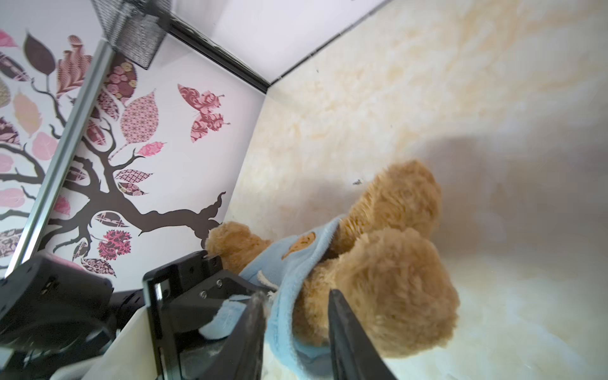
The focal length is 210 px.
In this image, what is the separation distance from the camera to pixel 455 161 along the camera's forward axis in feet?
0.639

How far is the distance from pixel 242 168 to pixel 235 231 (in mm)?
490

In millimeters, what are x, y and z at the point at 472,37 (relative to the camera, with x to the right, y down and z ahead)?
(182, -136, 218)

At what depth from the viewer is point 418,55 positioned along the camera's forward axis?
26.6 cm

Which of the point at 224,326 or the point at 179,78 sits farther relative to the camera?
the point at 179,78

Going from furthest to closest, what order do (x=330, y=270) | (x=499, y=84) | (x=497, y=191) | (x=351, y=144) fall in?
(x=351, y=144) → (x=499, y=84) → (x=497, y=191) → (x=330, y=270)

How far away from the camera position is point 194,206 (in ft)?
2.420

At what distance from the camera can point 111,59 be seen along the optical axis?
591 mm

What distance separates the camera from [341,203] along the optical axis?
29.6cm

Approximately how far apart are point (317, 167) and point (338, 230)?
0.704 feet

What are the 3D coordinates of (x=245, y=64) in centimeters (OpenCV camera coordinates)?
(-17.3, -38.1, 75.2)

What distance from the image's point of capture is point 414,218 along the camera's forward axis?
0.473ft

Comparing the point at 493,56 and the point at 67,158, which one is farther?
the point at 67,158

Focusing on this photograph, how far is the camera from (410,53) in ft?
0.910

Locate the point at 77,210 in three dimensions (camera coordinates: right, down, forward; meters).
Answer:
(-0.602, 0.080, 0.587)

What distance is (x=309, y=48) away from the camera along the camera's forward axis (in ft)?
1.865

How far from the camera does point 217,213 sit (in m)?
0.776

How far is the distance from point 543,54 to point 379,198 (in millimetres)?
171

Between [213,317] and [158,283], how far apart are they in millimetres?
57

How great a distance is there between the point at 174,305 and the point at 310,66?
0.525 metres

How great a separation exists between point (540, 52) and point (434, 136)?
89mm

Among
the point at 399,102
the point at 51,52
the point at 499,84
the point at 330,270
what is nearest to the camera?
the point at 330,270

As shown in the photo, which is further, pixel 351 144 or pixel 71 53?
pixel 71 53
